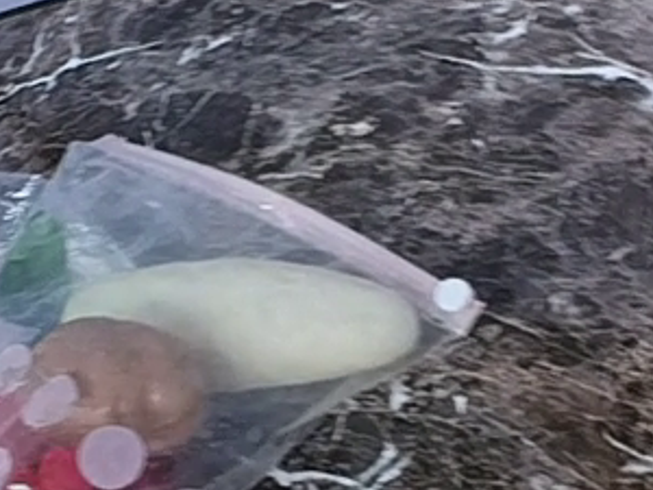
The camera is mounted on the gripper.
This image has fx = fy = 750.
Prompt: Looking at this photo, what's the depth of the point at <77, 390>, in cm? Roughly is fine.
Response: Roughly 29 cm from the viewpoint.

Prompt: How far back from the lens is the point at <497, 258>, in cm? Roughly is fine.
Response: About 36 cm.

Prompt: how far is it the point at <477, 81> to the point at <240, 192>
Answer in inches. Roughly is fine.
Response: It comes to 6 in.

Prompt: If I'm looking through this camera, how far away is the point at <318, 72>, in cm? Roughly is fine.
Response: Maybe 47 cm.

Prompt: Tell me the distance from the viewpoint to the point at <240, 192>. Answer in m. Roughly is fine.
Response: 0.41 m, roughly.

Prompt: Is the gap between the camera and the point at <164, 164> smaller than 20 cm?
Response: No.

